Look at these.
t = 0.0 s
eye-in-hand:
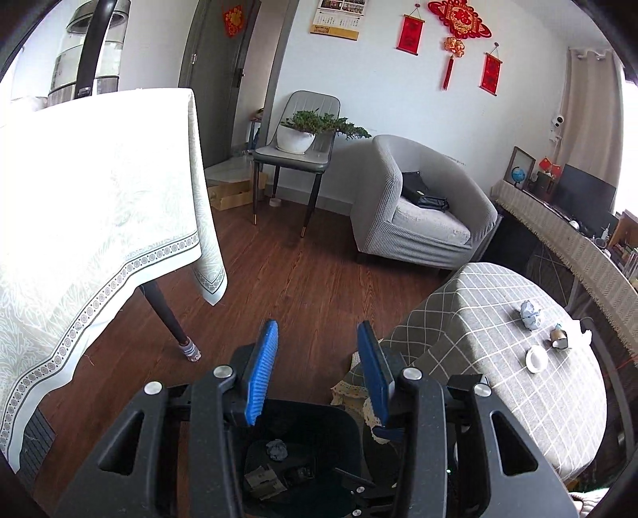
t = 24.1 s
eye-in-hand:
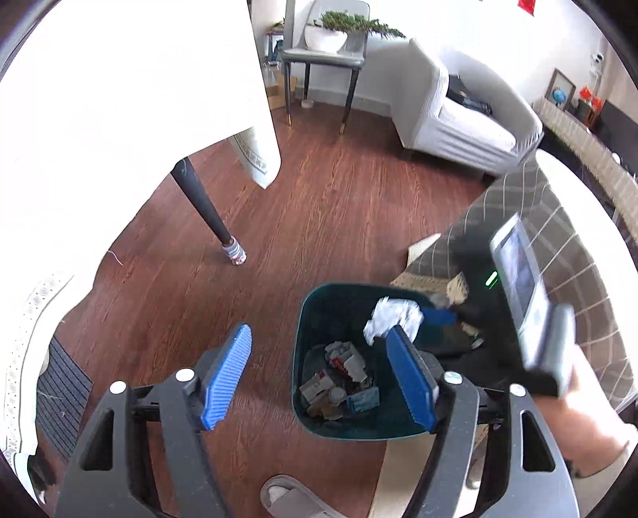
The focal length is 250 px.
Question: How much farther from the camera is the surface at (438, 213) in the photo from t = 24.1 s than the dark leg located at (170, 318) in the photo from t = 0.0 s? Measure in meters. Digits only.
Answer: 0.379

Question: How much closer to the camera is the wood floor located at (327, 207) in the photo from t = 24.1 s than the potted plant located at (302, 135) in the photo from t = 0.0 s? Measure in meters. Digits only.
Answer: 0.346

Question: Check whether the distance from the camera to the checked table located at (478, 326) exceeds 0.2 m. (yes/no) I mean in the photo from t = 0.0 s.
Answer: yes

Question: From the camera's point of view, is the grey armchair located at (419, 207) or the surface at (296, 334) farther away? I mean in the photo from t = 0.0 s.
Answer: grey armchair located at (419, 207)

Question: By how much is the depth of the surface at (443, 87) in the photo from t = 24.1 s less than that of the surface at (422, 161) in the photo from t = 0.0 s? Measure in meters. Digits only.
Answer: 0.701

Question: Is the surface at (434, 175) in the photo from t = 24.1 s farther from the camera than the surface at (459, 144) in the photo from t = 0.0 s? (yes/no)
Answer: no

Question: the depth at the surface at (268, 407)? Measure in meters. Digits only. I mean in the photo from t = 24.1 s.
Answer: 0.496

